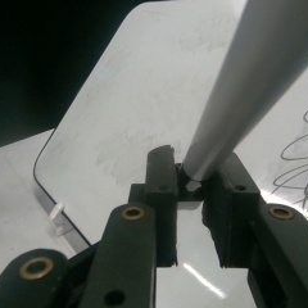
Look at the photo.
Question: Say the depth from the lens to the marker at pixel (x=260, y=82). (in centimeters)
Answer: 4.5

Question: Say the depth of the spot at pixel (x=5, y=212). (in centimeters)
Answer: 38.4

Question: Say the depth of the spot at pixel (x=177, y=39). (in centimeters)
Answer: 31.9

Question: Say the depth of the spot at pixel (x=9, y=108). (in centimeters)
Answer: 59.6

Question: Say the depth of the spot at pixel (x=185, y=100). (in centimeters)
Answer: 27.1

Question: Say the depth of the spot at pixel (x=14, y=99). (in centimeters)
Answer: 59.3

